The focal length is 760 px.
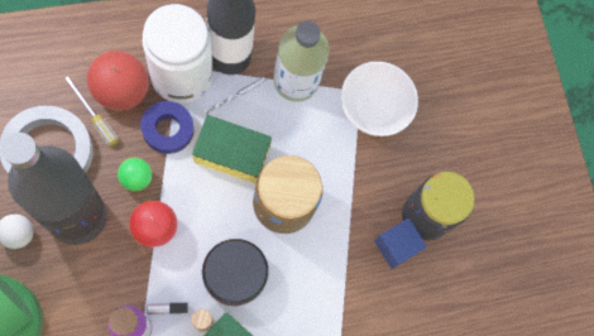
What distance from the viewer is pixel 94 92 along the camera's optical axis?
3.317ft

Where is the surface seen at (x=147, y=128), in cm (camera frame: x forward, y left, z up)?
(103.6, 19.7, 5.2)

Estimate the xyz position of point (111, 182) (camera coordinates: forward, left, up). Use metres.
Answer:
(1.033, 0.244, -0.020)

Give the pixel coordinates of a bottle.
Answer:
(301,62)

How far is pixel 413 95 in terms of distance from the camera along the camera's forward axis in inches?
42.30

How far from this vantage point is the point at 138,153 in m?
1.05

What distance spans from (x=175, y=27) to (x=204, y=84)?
4.24 inches

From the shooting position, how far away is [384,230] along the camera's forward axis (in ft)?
3.45

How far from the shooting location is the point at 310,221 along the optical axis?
1043mm

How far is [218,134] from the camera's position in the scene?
3.351 ft

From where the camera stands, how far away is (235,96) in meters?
1.07

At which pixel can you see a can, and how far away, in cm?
(235,272), 98.0 cm

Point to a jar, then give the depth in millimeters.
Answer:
(439, 205), 948 millimeters

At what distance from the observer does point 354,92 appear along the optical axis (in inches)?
42.97
